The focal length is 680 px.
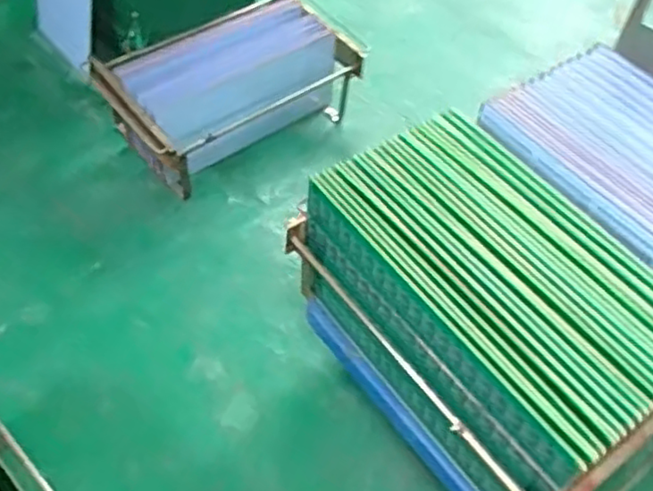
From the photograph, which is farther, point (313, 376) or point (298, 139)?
point (298, 139)

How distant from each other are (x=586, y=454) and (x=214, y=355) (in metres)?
0.863

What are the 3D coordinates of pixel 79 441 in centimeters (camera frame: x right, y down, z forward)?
(-51.6, 41.0, 141.4)

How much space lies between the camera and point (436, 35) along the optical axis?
2219 millimetres

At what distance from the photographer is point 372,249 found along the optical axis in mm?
1112

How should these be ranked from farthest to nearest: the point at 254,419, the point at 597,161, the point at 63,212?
1. the point at 63,212
2. the point at 254,419
3. the point at 597,161

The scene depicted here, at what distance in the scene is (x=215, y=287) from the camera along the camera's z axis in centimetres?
161.9

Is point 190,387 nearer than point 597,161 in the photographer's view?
No

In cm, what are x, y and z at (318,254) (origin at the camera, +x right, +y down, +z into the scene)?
(-1.5, 1.7, 126.9)

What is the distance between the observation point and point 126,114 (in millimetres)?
1656

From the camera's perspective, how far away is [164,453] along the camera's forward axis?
1441 millimetres

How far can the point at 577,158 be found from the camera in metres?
1.314

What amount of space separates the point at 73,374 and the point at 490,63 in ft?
5.154

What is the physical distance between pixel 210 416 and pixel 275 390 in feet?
0.496

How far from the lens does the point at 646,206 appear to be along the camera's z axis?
1.252 meters

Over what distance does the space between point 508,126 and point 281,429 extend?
780mm

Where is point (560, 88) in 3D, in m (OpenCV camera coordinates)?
(0.471, -0.314, 1.375)

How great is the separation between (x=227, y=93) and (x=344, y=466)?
1.003m

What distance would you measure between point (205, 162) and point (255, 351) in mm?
521

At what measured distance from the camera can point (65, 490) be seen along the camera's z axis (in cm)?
136.6

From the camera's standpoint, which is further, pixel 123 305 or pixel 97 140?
pixel 97 140

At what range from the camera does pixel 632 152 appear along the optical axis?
1319 millimetres

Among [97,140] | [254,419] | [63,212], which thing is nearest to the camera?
[254,419]
